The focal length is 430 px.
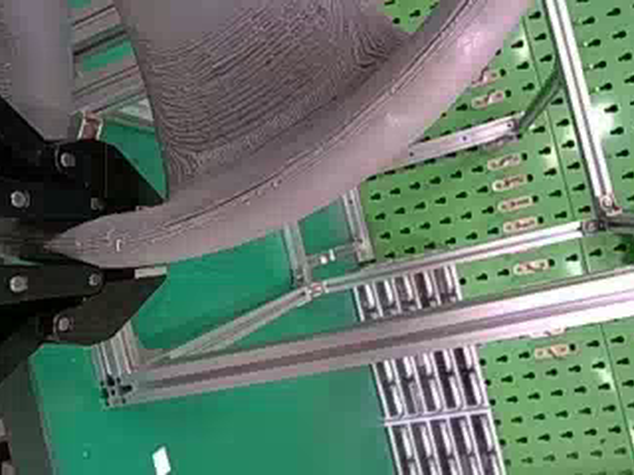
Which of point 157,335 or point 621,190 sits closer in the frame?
point 157,335

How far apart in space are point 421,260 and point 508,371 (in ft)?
1.806

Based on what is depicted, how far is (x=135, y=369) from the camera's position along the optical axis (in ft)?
0.948

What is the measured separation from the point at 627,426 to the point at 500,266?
453mm

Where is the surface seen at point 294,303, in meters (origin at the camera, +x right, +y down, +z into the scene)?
(-0.029, 0.087, 0.560)

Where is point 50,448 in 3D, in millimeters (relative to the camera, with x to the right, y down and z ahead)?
(-150, 119, 246)

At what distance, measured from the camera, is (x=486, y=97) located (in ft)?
3.182

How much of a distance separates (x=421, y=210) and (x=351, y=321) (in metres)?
0.329

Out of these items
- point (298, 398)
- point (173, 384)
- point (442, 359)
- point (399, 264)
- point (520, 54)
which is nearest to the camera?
point (173, 384)

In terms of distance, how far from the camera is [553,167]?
933 mm

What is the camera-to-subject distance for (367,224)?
1.066m

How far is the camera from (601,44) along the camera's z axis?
89.4 cm

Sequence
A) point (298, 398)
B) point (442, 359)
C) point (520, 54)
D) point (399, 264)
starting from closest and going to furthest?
point (298, 398)
point (399, 264)
point (442, 359)
point (520, 54)

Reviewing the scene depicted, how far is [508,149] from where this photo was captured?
96.0cm

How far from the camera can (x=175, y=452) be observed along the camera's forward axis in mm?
332

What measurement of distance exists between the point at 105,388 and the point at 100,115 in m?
0.181

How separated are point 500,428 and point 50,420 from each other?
3.340 feet

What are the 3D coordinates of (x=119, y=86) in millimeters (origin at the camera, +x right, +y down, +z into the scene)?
(-126, -97, 280)

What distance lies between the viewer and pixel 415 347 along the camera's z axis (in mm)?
228

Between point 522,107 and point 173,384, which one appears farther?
point 522,107

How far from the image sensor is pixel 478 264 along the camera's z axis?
989mm

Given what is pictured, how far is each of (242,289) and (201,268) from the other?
0.258 ft

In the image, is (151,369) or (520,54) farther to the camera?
(520,54)
